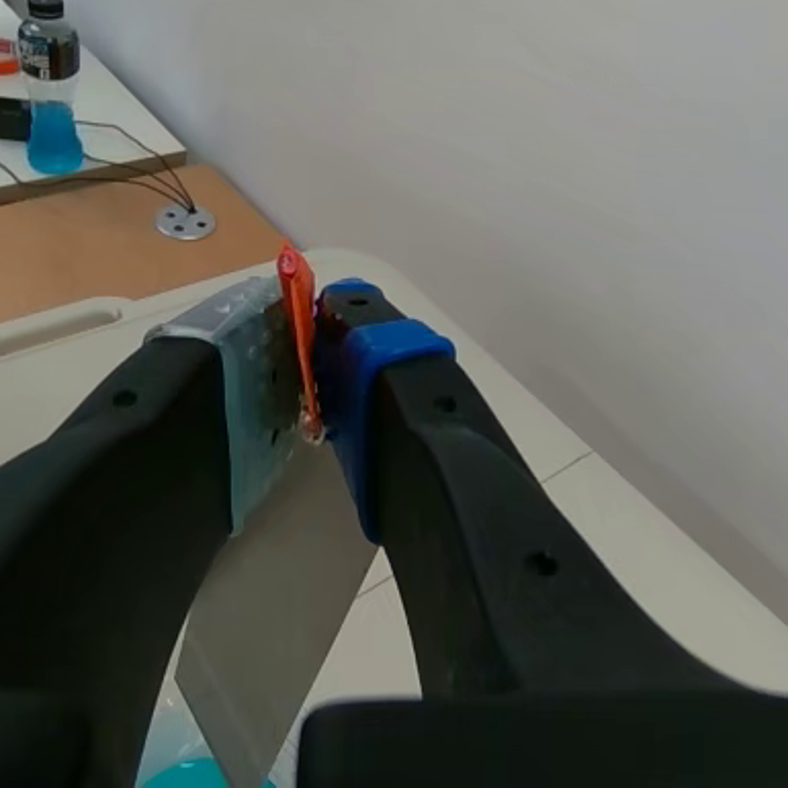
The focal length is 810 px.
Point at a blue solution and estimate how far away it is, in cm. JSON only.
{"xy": [54, 134], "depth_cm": 100.7}
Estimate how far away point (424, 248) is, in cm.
83.1
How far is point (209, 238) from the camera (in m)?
0.995
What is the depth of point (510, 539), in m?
0.068
